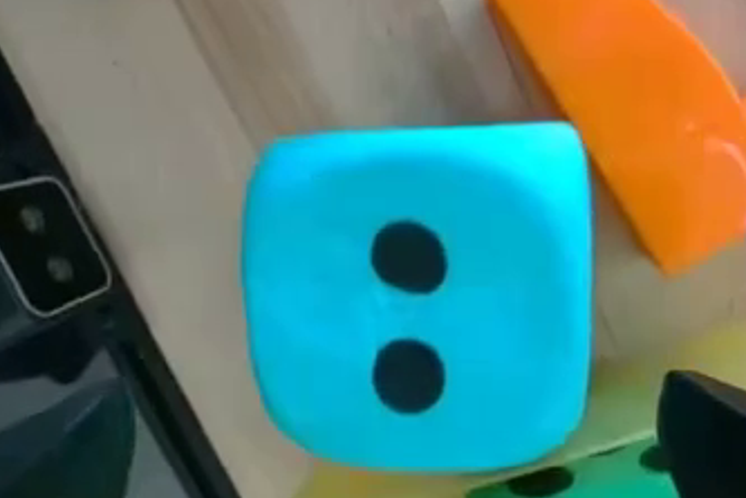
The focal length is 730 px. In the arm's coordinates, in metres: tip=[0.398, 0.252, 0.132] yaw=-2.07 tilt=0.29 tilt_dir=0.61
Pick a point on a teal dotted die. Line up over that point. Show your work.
Teal dotted die: pixel (417, 297)
Where the gripper would land: (460, 323)
Error right in the picture ≈ -0.010 m
Error up in the picture ≈ 0.005 m
Picture right, in the arm's axes = (cos(yaw), sin(yaw)) = (cos(-2.07), sin(-2.07)) = (-0.479, -0.878)
Picture up, in the arm's axes = (-sin(yaw), cos(yaw)) = (0.878, -0.479)
Move = error right × picture right + error up × picture up = -0.010 × (-0.479, -0.878) + 0.005 × (0.878, -0.479) = (0.009, 0.006) m
New position = tip + move = (0.398, 0.252) + (0.009, 0.006) = (0.407, 0.258) m
Distance to move = √(0.009² + 0.006²) = 0.011 m
Already lined up (within 0.02 m)? 0.011 < 0.02, so yes
